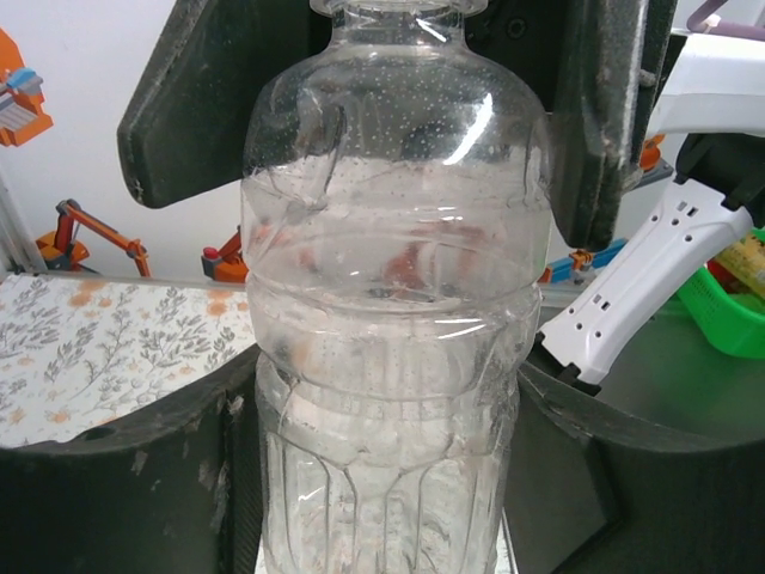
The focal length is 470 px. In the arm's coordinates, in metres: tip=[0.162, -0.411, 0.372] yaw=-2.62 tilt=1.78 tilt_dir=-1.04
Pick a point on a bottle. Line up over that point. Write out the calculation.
Bottle: at (395, 360)
Where the gripper would land: below the image
Error right in the image ~ 0.002 m
Error up in the image ~ -0.047 m (measured parallel to the ground, though from here the point appears above the landing spot)
Image right, in the arm's axes = (cos(yaw), sin(yaw)) = (cos(-2.62), sin(-2.62)) = (-0.867, -0.498)
Image up, in the arm's axes = (-sin(yaw), cos(yaw)) = (0.498, -0.867)
Move = error right * image right + error up * image up = 0.002 * (-0.867, -0.498) + (-0.047) * (0.498, -0.867) = (-0.025, 0.040) m
Target = tip + move = (0.162, -0.411) + (-0.025, 0.040) = (0.137, -0.371) m
Length of the move = sqrt((-0.025)**2 + 0.040**2) = 0.047 m
Lined up already (within 0.02 m)? 0.047 >= 0.02, so no
